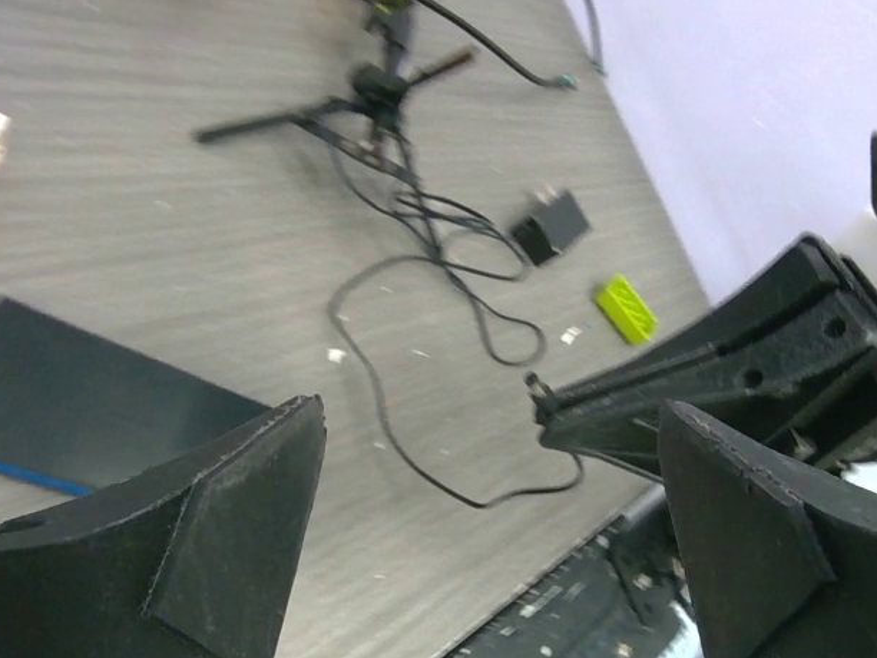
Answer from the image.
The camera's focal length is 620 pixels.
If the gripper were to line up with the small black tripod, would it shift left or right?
left
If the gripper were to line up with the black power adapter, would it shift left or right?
right
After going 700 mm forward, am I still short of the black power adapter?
nope
